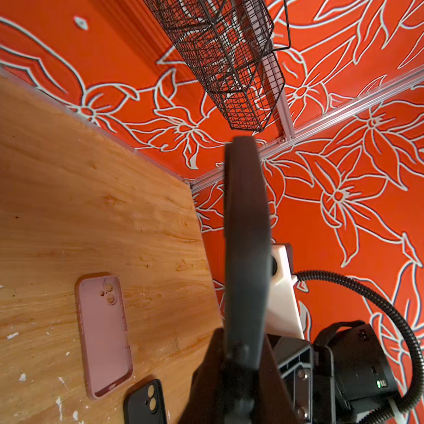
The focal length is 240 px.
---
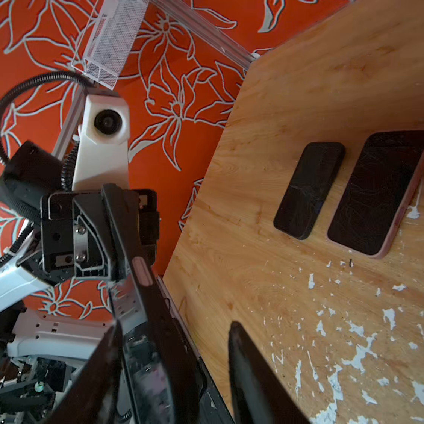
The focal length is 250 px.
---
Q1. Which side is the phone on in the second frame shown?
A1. right

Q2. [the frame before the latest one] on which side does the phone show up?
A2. left

